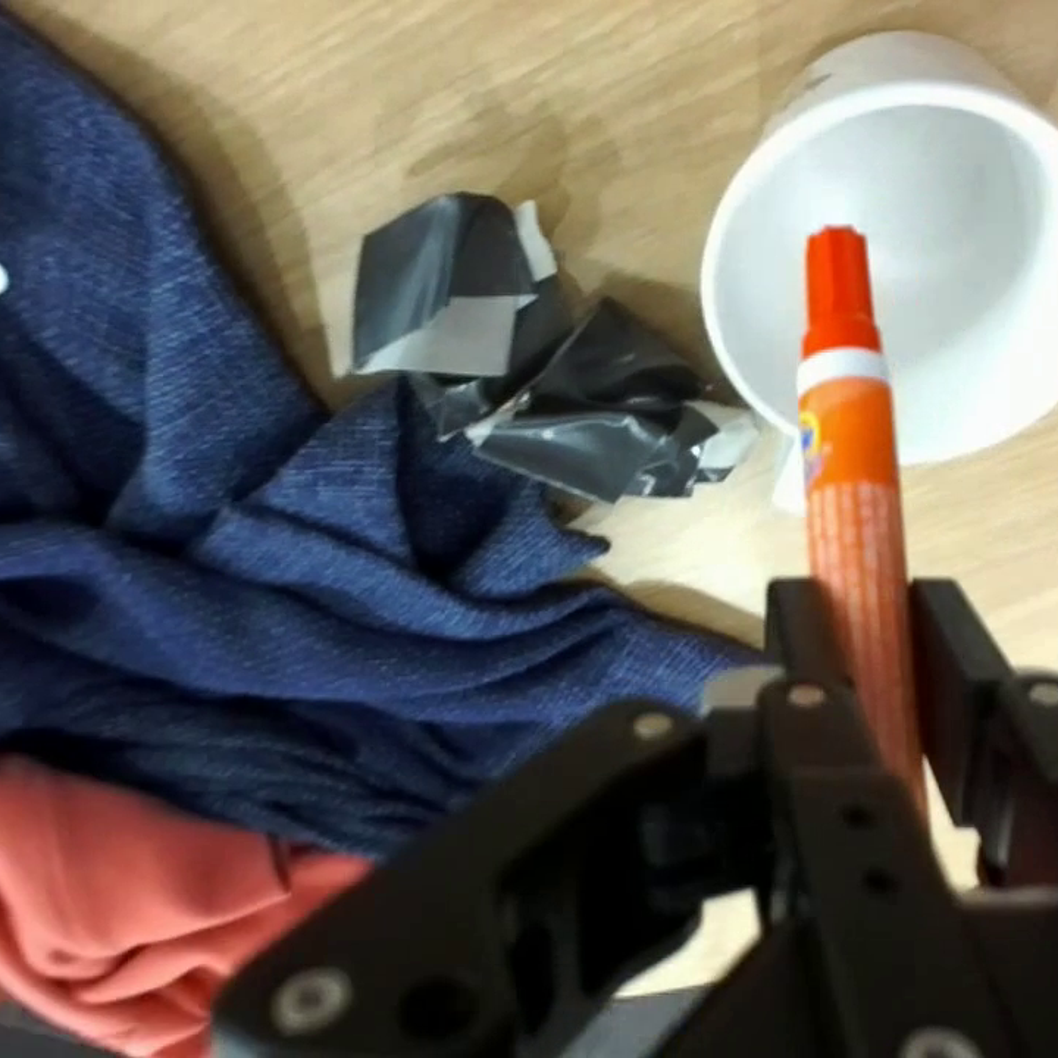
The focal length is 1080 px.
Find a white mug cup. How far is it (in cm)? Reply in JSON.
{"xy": [908, 152], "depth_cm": 30.1}
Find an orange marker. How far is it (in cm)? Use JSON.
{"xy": [850, 443], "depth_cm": 17.2}
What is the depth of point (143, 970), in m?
0.42
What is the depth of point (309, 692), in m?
0.40
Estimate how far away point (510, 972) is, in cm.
8.8
